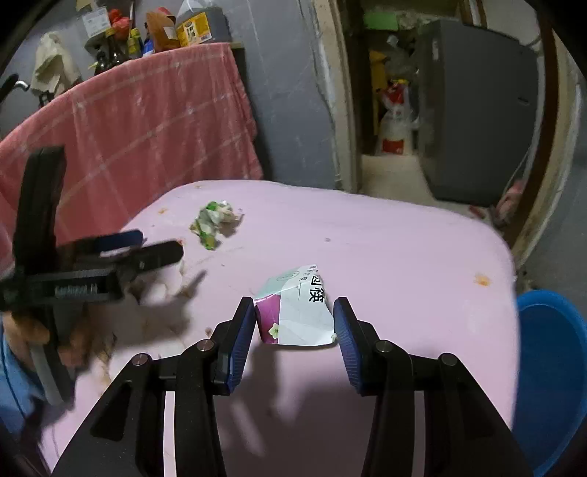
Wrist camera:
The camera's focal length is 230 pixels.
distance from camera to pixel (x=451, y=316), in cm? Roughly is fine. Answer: 11 centimetres
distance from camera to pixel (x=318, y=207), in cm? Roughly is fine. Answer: 22 centimetres
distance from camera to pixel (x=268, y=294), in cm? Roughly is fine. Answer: 12 centimetres
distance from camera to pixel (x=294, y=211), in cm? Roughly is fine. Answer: 22 centimetres
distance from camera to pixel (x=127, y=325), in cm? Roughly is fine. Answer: 14 centimetres
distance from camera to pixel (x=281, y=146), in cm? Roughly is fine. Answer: 63 centimetres
